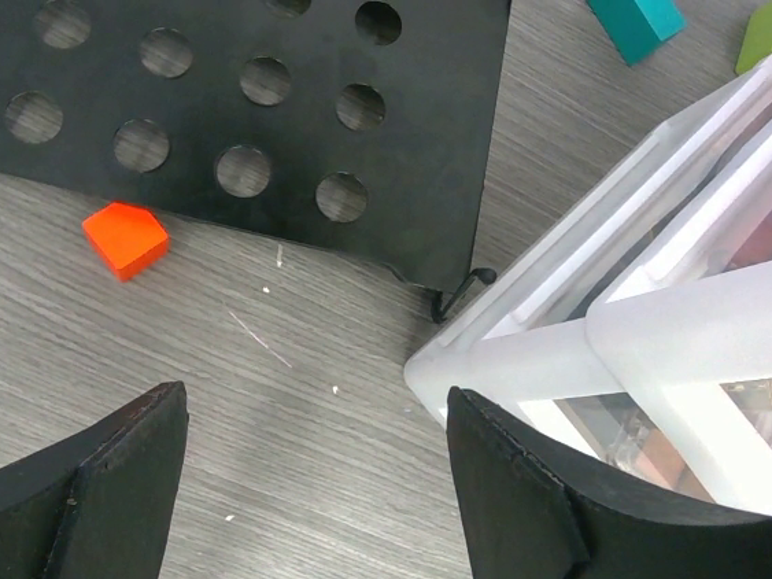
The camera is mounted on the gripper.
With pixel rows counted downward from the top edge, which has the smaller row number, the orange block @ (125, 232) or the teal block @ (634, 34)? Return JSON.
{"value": "the teal block"}
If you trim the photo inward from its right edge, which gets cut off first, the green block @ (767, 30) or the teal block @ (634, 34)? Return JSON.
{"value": "the green block"}
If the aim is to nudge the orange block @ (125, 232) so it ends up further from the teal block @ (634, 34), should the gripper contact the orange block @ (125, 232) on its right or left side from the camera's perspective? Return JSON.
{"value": "right"}
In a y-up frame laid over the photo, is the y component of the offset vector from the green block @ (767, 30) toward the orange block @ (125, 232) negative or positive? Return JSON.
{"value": "negative"}
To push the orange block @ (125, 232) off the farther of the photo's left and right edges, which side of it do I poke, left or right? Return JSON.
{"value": "left"}
